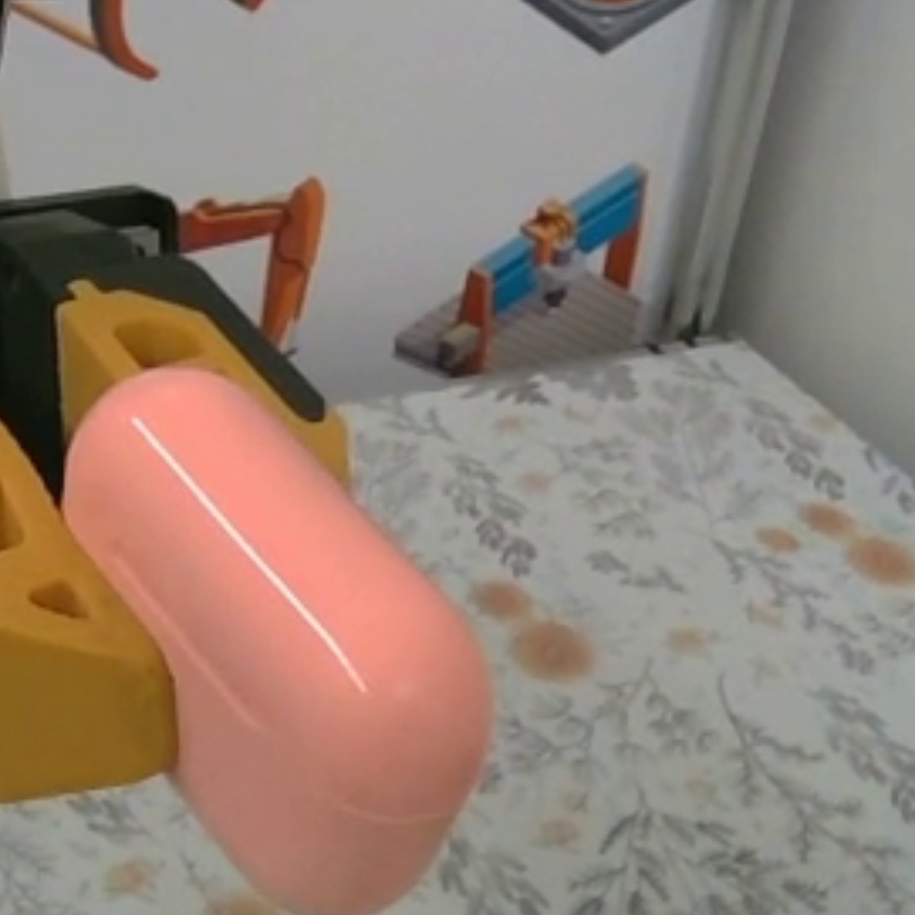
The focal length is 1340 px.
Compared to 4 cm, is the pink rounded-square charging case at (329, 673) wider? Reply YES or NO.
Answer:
NO
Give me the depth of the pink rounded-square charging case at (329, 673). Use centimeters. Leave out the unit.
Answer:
12.5
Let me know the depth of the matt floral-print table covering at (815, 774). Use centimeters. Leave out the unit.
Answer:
56.9
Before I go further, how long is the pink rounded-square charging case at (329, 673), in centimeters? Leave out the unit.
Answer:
5.8
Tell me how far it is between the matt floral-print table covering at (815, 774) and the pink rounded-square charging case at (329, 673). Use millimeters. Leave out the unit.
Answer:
493
